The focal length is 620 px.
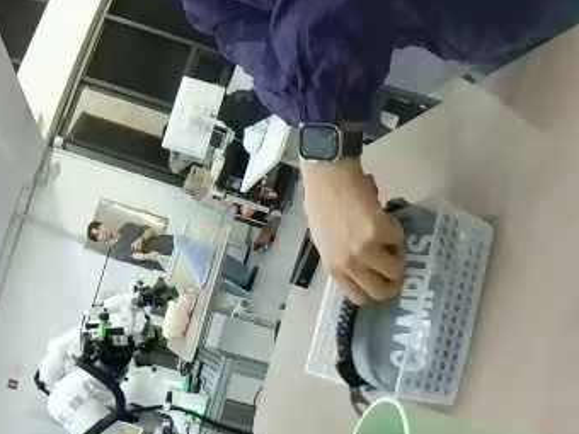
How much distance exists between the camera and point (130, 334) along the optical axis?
1.257 meters

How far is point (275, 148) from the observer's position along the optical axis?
2057 mm

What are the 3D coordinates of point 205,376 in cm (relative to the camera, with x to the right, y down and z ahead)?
(-36.4, 69.2, 258.9)

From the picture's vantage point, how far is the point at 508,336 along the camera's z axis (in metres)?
0.545

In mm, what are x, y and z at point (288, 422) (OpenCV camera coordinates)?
(1, 358, 1033)

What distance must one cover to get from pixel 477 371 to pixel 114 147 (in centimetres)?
608.5

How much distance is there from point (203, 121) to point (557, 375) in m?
4.848

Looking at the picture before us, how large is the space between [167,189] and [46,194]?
1189mm

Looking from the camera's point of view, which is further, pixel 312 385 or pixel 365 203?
pixel 312 385

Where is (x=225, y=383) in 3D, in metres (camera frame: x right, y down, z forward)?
(-0.252, 0.663, 2.381)

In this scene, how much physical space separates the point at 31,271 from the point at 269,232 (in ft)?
7.557

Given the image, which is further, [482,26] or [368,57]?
[482,26]

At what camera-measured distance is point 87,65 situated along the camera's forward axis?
6.473 metres

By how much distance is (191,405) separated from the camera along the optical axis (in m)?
2.378

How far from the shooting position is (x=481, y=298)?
2.004 feet

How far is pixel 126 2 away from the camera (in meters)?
6.760

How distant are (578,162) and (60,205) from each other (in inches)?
223.34

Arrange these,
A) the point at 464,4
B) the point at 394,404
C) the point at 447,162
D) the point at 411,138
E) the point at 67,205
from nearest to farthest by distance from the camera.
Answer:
the point at 394,404 < the point at 464,4 < the point at 447,162 < the point at 411,138 < the point at 67,205

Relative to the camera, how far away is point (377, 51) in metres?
0.558

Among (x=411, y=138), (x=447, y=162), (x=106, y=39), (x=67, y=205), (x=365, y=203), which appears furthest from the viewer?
(x=106, y=39)

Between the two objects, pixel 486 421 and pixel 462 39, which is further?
pixel 462 39

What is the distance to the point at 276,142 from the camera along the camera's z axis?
2.055 metres

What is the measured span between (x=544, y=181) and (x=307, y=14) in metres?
0.276
